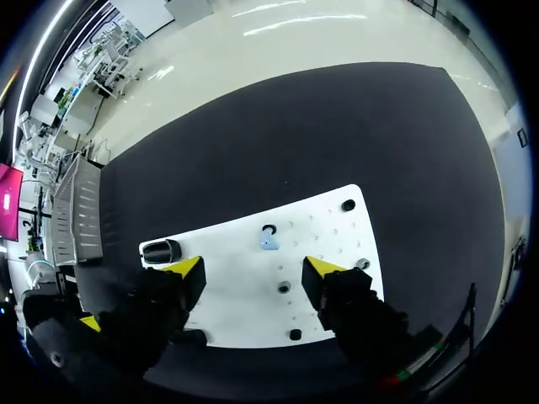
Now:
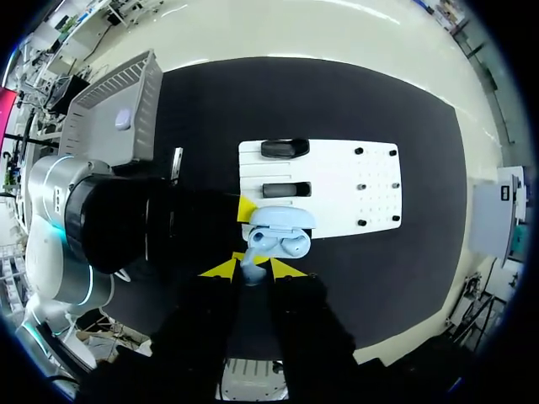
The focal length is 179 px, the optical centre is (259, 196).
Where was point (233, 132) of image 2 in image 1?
[138, 232]
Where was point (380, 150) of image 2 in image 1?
[320, 209]
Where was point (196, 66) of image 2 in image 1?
[117, 158]
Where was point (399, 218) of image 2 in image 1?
hidden
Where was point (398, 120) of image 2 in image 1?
[356, 134]
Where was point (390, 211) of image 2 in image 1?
hidden
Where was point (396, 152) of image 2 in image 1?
[356, 200]
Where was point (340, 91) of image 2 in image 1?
[240, 134]
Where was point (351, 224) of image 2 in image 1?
[280, 335]
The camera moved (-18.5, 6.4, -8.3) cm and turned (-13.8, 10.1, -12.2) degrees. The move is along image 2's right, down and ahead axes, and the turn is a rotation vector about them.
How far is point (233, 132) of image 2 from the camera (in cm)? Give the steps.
Match in image 1: (138, 232)
Lens distortion: too large to triangulate
Estimated depth ≈ 27.3 cm
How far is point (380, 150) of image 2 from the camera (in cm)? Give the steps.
Match in image 1: (320, 209)
Lens distortion: too large to triangulate
Estimated depth ≈ 25.5 cm
